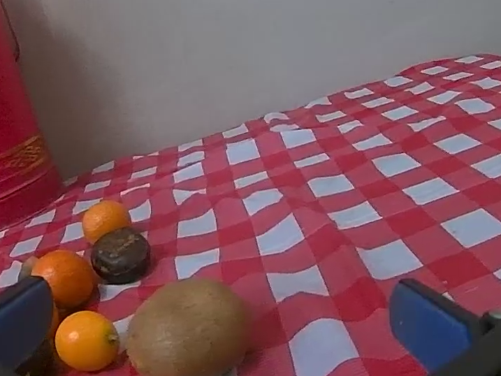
### For an observer way out past the dark round fruit near 119,255 and the brown kiwi, facing the camera, which would be the foreground object, the dark round fruit near 119,255 or the brown kiwi?
The dark round fruit

### Would a student be correct in claiming the camera is closer to the dark round fruit near 119,255 than to the brown kiwi?
No

### If a crop mistakenly cut the dark round fruit near 119,255 out of the photo, which half was removed, right or left?
Left

### Scanning upward from the bottom edge of the image, which of the dark round fruit near 119,255 or the brown kiwi do you hit last?
The dark round fruit

### Treated as a south-up map, would the dark round fruit near 119,255 lie to the north of the brown kiwi?
No

